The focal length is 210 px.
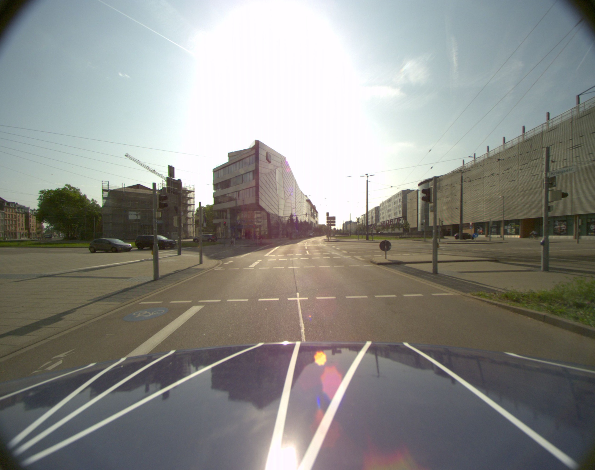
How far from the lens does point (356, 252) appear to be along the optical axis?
17.3 meters

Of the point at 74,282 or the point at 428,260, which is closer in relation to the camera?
the point at 74,282

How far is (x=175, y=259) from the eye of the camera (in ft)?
47.9

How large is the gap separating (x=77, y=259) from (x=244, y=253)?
11.2 meters

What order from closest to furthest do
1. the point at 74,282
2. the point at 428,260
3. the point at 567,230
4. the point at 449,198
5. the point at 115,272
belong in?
the point at 74,282
the point at 115,272
the point at 428,260
the point at 567,230
the point at 449,198

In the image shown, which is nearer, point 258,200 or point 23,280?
point 23,280

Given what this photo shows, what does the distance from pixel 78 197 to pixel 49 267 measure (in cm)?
7878

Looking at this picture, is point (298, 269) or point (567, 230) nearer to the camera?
point (298, 269)

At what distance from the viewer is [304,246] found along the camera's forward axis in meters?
25.7

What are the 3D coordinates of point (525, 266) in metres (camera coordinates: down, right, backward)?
(1.37, 10.82, -9.98)

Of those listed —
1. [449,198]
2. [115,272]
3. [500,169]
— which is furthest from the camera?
[449,198]

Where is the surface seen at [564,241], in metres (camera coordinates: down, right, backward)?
(0.70, 43.57, -34.27)

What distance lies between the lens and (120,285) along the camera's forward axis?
7093mm

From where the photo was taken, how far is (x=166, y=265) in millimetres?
11642

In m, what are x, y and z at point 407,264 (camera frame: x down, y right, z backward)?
(1.31, 5.25, -10.10)

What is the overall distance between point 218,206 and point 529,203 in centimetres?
7330

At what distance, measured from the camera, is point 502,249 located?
19048 millimetres

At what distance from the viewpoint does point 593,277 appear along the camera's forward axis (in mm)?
7033

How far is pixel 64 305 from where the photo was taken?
5.16 meters

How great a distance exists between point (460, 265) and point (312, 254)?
9420 mm

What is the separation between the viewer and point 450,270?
8661 mm

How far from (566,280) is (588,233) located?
162ft

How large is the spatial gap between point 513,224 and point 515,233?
2198mm
